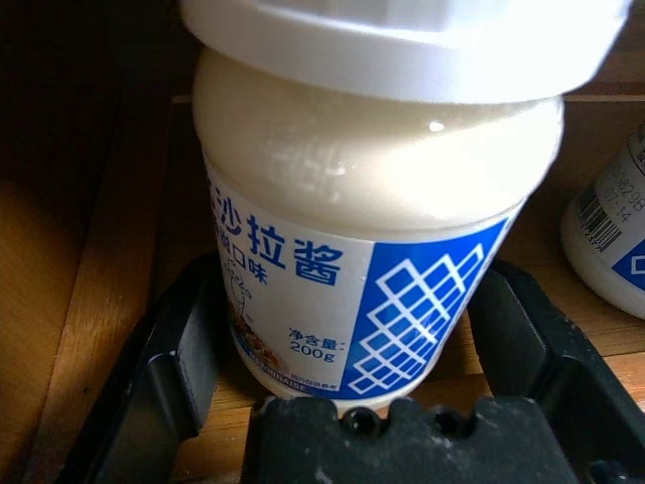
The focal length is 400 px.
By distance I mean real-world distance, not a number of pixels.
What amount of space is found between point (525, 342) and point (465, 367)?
0.126 ft

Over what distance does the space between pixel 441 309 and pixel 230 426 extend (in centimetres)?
6.2

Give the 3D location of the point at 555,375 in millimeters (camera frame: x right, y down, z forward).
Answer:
(41, 23, 70)

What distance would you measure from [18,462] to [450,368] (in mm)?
105

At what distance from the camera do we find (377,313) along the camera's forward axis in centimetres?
6.6

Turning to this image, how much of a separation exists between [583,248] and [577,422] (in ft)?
0.260

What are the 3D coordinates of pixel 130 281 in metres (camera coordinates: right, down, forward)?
(-0.059, 0.011, 0.121)

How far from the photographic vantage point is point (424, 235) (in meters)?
0.055

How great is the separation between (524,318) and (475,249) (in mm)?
25

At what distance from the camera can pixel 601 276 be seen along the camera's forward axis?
0.408 feet

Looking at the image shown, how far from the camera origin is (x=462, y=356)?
0.113 meters

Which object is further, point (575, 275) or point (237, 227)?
point (575, 275)

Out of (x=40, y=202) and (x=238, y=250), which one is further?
(x=40, y=202)

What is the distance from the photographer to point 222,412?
0.099m

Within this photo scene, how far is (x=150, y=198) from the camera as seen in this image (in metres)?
0.142

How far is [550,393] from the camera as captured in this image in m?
0.072

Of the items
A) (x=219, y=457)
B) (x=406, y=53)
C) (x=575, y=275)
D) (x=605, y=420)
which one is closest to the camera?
(x=406, y=53)

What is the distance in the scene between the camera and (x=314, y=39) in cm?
4.3

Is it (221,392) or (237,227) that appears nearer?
(237,227)

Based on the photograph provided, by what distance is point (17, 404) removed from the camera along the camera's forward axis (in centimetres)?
8.6

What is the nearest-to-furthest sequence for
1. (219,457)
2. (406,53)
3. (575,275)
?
(406,53), (219,457), (575,275)

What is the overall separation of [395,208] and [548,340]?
4.3 cm

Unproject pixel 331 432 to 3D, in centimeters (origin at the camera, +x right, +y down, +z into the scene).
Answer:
(0.1, 2.7, 5.6)
